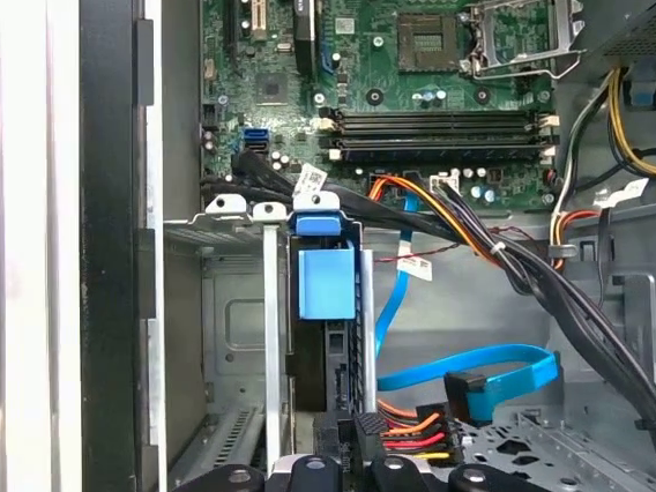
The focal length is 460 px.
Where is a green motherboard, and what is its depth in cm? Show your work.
Position in the image: (393, 35)
Edge pixels: (203, 94), (551, 94)
Apparent size = 551 - 203 = 348 px
Actual size ~ 24.1 cm
Distance from the camera = focal length * actual size / apparent size = 460 * 24.1 / 348 = 31.9 cm
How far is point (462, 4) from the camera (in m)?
0.319
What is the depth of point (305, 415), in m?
0.176
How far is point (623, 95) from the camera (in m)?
0.328
